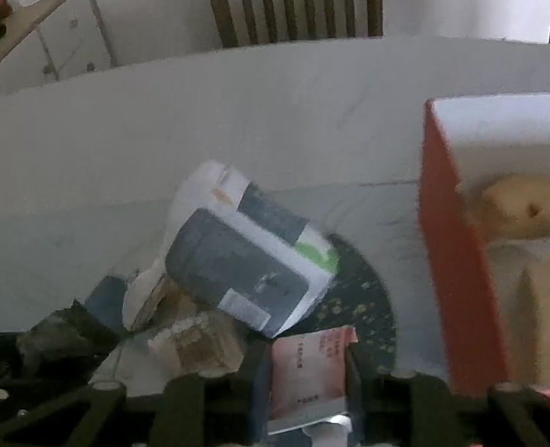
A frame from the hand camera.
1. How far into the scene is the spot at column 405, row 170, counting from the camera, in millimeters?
Estimated at 415 mm.
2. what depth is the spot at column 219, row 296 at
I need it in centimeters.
Around 31.3 cm.
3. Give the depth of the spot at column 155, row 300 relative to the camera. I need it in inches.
The depth is 12.7 in.
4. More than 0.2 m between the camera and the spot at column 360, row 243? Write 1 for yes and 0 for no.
1
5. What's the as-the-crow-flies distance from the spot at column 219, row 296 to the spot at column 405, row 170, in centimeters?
Somewhere around 20.6 cm.
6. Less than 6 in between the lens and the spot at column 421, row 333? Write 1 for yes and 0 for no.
0
